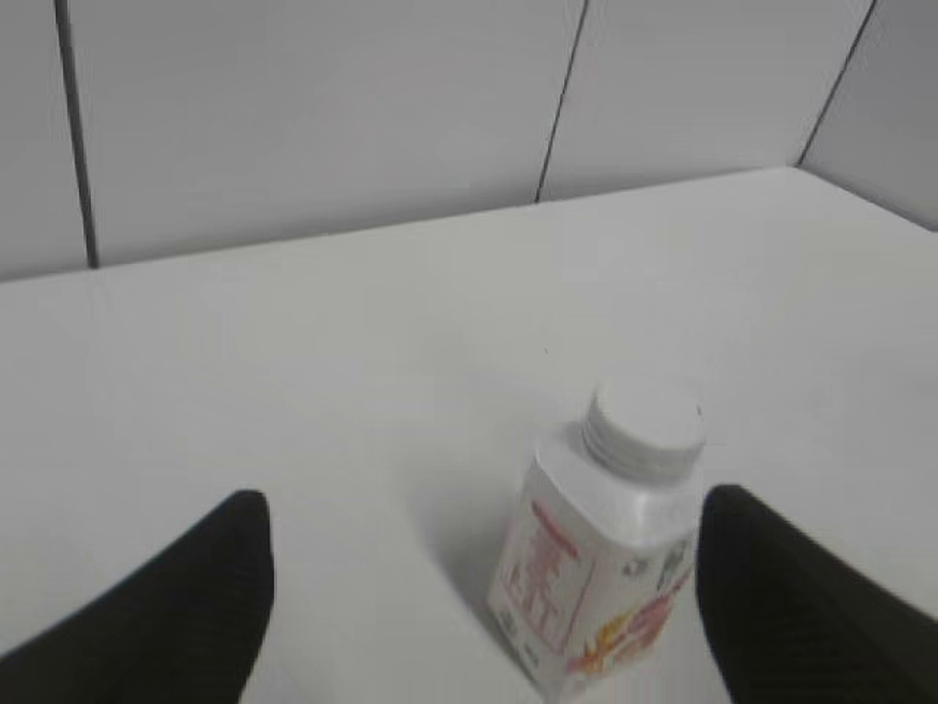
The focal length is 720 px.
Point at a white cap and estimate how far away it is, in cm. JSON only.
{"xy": [642, 426], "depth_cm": 23.3}
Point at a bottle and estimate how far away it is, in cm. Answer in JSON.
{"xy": [597, 556], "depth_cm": 23.3}
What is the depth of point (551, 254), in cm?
53.4
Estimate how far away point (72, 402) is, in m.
0.346
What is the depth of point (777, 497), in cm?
37.2
